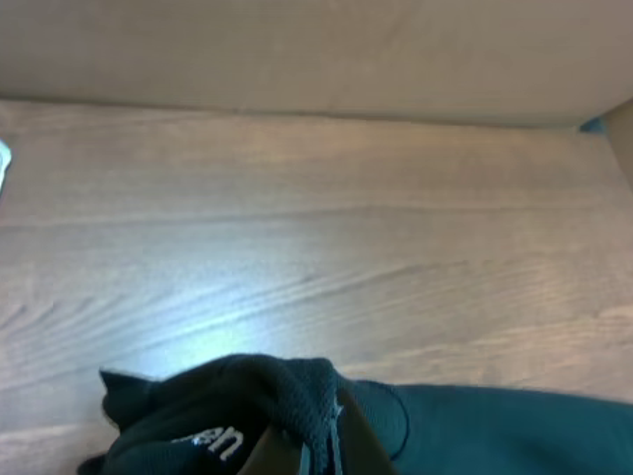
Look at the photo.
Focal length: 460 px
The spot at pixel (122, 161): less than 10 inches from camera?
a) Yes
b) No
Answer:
b) No
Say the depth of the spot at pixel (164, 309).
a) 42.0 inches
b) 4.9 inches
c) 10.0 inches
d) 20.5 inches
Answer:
d) 20.5 inches
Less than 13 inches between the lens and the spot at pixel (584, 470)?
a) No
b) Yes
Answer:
b) Yes
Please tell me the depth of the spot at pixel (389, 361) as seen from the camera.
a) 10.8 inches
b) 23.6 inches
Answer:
b) 23.6 inches
